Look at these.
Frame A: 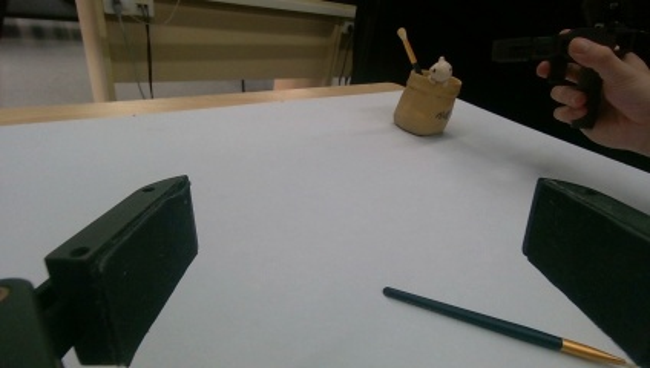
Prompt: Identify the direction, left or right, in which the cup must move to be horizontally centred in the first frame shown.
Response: left

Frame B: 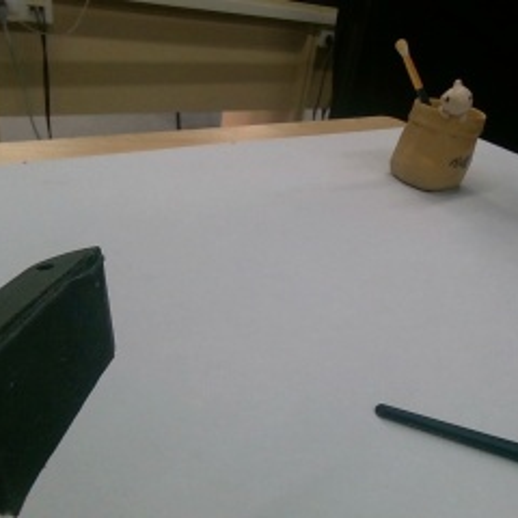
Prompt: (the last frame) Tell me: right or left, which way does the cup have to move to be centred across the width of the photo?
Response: left

